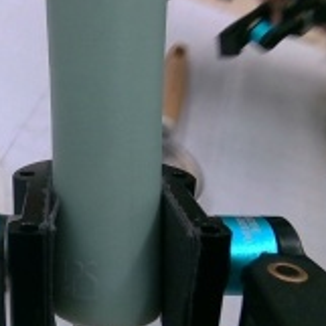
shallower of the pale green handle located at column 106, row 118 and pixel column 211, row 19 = The pale green handle located at column 106, row 118
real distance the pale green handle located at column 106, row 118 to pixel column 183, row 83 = 30 cm
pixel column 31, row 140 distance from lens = 30 cm
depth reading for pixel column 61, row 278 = 8 cm
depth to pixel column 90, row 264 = 8 cm
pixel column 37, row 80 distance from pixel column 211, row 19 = 23 cm
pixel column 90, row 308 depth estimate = 8 cm
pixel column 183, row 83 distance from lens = 37 cm
